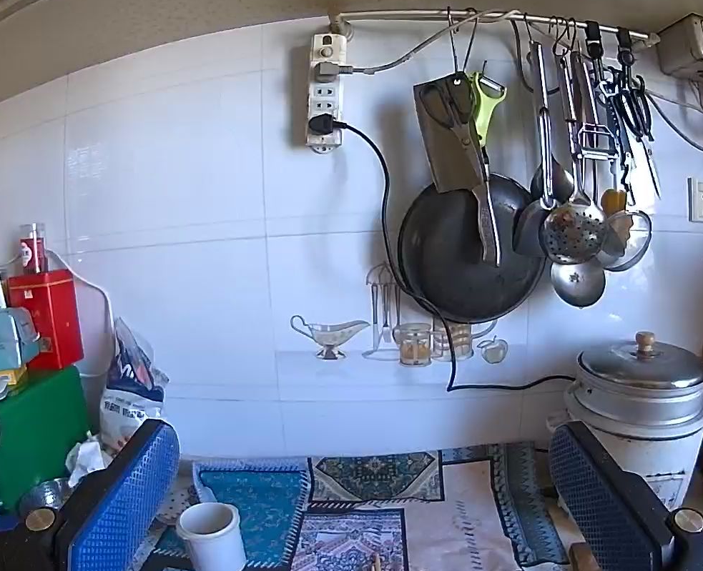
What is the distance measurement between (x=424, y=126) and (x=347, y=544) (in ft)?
2.127

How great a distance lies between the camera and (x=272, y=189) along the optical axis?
0.713 metres

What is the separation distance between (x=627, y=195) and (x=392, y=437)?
0.574m

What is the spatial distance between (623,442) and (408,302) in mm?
406

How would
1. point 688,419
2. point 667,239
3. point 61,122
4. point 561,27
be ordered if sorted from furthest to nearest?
point 61,122, point 667,239, point 561,27, point 688,419

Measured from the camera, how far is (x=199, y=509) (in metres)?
0.557

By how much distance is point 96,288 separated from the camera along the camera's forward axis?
76.3cm

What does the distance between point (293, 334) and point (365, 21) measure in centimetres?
55.2

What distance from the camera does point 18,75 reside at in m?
0.622

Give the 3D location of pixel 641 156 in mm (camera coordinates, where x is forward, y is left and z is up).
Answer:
(572, -459, 211)

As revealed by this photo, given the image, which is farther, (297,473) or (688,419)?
(297,473)

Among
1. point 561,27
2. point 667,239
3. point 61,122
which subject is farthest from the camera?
point 61,122

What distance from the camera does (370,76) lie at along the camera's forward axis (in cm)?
67.0

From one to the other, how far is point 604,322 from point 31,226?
1104 millimetres

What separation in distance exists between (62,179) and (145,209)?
226 millimetres

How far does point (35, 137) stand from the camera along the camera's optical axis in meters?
0.731

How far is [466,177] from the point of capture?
0.601m

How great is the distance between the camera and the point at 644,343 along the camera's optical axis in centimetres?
55.9

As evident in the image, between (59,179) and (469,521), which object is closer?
(469,521)

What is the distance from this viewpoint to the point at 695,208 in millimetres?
649

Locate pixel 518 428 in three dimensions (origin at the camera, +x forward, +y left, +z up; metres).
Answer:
(0.740, -0.307, -0.261)

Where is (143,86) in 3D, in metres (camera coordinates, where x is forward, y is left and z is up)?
(0.701, 0.389, 0.374)

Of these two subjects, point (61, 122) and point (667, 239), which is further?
point (61, 122)
